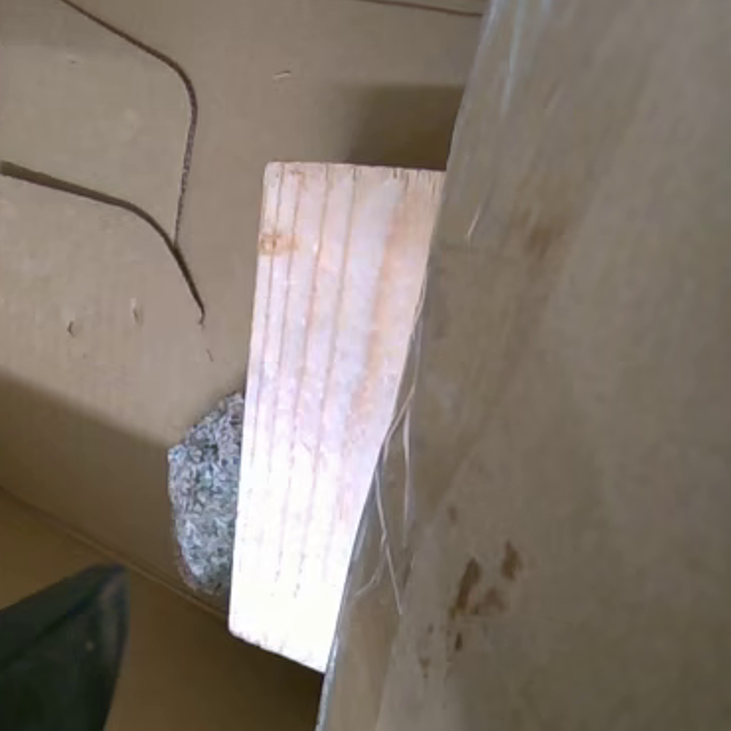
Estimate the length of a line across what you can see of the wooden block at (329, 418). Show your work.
Actual size ≈ 12.2 cm
Endpoints: (306, 663), (354, 166)
Size in the image = √((354 - 306)² + (663 - 166)²) = 499 px
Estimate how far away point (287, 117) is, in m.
0.213
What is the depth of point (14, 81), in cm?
26.2
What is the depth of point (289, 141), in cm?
21.4
